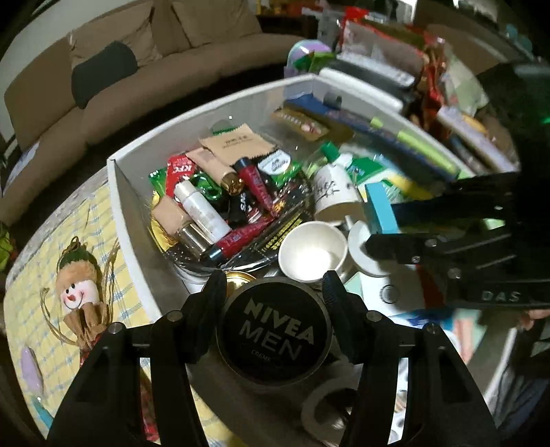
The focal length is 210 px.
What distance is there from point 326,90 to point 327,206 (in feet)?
0.692

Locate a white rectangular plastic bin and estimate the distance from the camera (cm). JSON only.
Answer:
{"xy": [127, 206], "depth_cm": 15.3}

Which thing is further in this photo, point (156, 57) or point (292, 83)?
point (156, 57)

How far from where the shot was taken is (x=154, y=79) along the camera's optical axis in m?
0.615

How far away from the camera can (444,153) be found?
7.17 inches

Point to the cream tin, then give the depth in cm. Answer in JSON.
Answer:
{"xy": [274, 330], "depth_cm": 8.9}

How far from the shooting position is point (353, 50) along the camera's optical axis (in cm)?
32.1

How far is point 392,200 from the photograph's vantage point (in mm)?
175

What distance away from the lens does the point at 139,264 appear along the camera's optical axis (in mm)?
113

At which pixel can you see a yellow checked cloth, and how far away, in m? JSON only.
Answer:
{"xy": [103, 220], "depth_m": 0.248}

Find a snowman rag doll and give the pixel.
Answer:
(81,296)

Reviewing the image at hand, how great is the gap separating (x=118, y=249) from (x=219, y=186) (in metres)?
0.178

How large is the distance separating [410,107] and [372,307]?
1.063 feet

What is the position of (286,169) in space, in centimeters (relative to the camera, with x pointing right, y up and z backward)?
(1.2, 4.9, -19.5)

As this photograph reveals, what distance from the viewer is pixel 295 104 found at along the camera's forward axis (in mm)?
260

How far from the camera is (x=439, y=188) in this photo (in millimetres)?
166

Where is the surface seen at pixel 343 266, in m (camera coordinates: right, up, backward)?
(0.051, -0.032, -0.146)

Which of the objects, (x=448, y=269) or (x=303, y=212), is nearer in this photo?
(x=448, y=269)

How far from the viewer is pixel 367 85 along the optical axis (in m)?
0.276

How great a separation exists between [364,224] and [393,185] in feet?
0.225

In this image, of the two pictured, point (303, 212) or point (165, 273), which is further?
point (303, 212)
